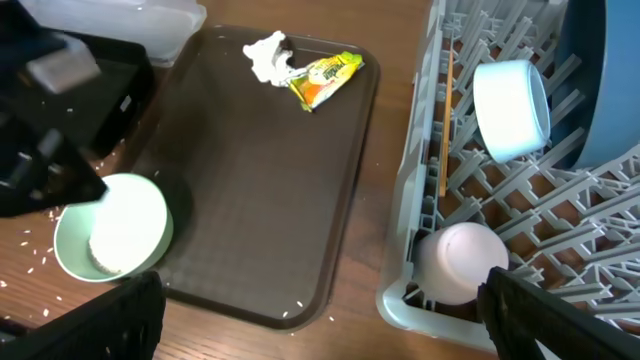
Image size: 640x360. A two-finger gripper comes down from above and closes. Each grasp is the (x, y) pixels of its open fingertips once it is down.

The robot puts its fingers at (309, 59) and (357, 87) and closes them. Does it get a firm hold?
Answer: Yes

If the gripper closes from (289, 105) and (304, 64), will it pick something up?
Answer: Yes

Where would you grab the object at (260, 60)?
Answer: [[271, 90], [312, 60]]

